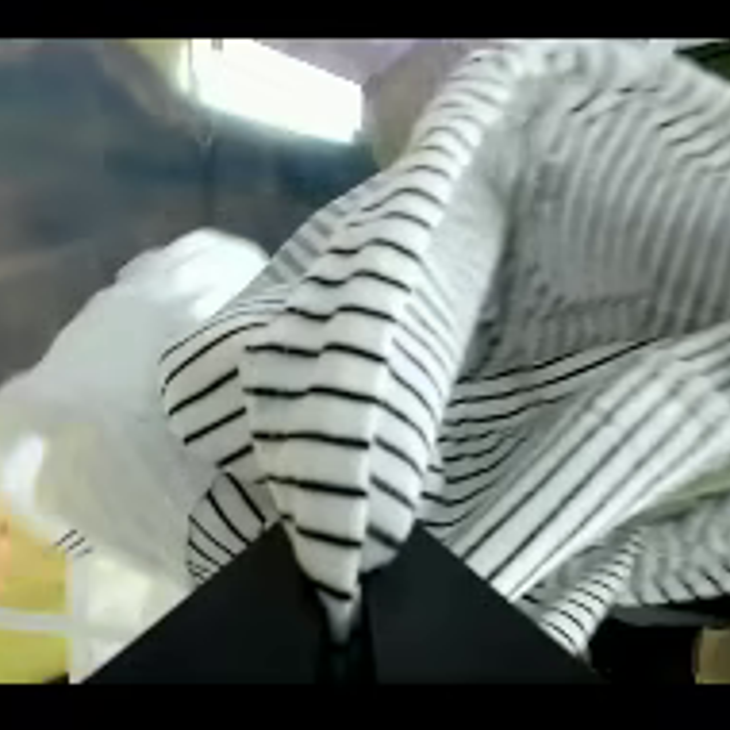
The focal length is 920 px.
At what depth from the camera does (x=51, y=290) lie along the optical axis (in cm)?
39.8

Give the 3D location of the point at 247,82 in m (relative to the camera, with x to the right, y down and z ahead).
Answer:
(-0.064, -0.154, 0.503)

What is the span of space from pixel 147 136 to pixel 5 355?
0.425ft

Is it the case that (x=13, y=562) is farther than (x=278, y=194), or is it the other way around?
(x=278, y=194)

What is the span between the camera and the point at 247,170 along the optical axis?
508mm

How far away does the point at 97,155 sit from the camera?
1.358 ft

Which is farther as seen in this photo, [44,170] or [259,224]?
[259,224]

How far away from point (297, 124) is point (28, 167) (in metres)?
0.201

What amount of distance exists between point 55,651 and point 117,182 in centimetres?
21.7

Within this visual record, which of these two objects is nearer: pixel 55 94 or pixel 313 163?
pixel 55 94

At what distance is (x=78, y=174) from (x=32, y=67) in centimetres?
4.8

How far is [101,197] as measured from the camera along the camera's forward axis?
1.369 feet

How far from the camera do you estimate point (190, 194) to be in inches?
18.43

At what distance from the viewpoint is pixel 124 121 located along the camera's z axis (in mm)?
426

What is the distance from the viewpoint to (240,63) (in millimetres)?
498

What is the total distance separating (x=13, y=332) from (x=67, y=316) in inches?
1.16

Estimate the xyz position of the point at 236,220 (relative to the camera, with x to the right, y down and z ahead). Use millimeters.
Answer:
(-70, -79, 503)

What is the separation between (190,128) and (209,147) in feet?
0.056

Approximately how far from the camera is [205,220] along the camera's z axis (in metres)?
0.481

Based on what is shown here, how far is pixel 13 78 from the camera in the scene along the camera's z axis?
372mm

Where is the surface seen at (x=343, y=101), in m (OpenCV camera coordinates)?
(-0.013, -0.167, 0.587)
